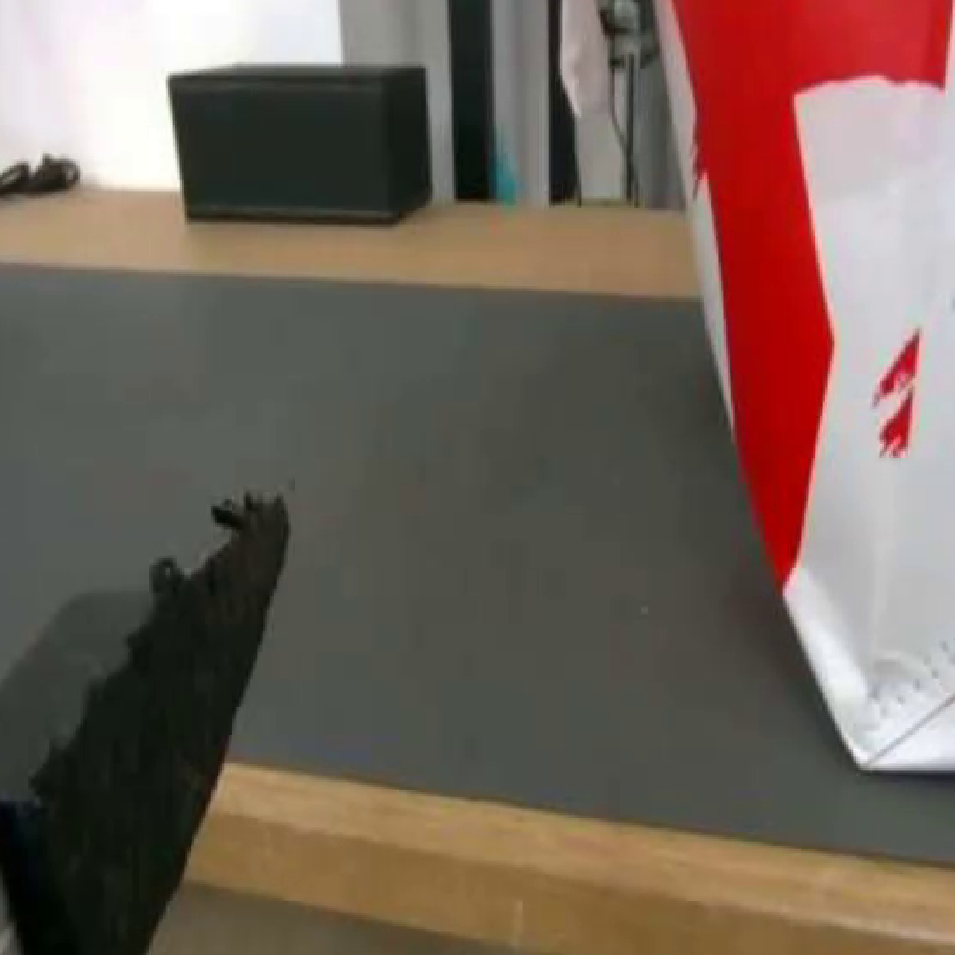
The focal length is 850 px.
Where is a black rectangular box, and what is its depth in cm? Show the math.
Pixel: (279, 142)
Endpoints: (177, 144), (427, 144)
Span in the image = 427 - 177 = 250 px
True span ~ 22.2 cm
Depth = focal length * true span / span in the image = 850 * 22.2 / 250 = 75.5 cm
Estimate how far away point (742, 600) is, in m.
0.296
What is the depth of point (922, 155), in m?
0.195
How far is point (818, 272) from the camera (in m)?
0.219
